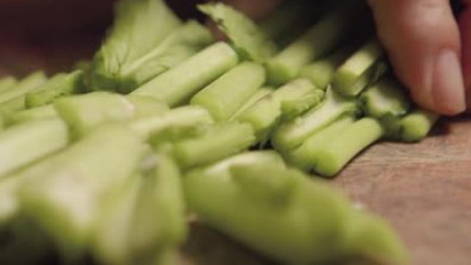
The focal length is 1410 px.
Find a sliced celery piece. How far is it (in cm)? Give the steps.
Position in the image: (81, 186)
Endpoints: (45, 232), (127, 128)
Apparent size = sqrt((127 - 45)**2 + (232 - 128)**2) = 132 px
Physical size ~ 2.3 cm
Distance = focal length * physical size / apparent size = 1410 * 2.3 / 132 = 24.6 cm
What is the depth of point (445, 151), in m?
0.316
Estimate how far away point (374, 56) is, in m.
0.332
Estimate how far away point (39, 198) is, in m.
0.237
